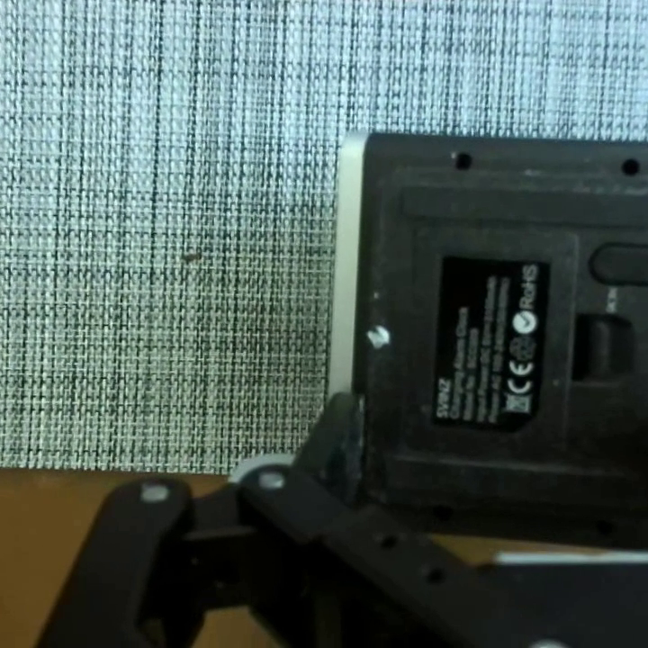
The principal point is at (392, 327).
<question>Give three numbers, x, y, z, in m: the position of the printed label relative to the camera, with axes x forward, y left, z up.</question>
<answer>(0.151, -0.023, 0.009)</answer>
